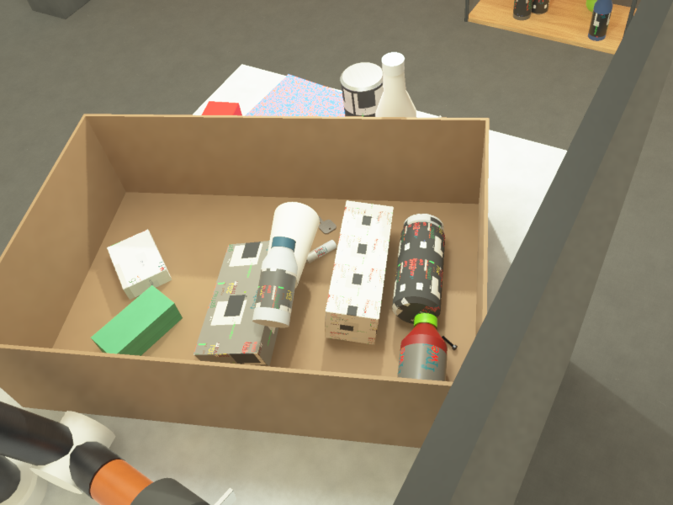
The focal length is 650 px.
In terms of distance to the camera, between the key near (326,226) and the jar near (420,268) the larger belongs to the key.
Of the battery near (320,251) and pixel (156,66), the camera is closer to the battery near (320,251).
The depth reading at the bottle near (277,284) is 775 mm.
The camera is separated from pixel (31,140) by 2261 mm.
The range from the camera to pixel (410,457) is 770 mm.
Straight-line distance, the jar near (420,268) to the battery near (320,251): 171 mm.
